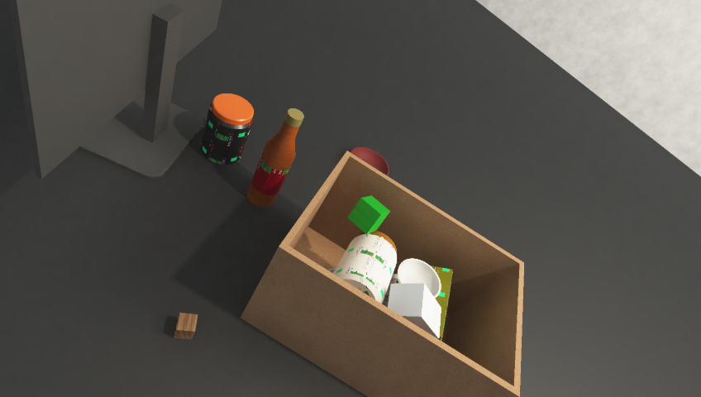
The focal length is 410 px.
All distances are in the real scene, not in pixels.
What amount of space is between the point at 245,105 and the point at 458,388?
64.2cm

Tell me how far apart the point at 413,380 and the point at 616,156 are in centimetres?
184.9

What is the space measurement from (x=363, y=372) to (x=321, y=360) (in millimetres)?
72

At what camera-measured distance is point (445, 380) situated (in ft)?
1.918

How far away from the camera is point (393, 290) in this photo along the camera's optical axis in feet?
1.986

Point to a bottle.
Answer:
(275, 161)

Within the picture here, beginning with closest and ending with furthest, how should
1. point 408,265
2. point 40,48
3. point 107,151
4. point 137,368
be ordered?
point 40,48
point 137,368
point 408,265
point 107,151

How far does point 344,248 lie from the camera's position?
0.870 meters

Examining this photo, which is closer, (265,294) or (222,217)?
(265,294)

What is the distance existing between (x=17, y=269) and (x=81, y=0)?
1.285ft

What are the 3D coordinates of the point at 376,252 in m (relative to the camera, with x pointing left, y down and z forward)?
(-0.042, 0.087, 0.656)

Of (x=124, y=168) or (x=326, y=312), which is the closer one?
(x=326, y=312)

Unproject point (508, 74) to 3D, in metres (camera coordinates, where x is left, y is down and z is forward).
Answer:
(-0.798, -0.623, 2.057)

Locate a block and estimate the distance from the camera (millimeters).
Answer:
(416, 306), 576 millimeters

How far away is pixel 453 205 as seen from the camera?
1.145 meters

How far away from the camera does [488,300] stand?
76.1 centimetres

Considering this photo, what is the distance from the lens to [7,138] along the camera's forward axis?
0.714 m

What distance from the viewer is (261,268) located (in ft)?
2.498

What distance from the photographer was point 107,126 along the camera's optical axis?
0.808 metres

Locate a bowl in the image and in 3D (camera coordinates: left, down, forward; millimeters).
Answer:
(419, 275), at (-122, 135, 722)
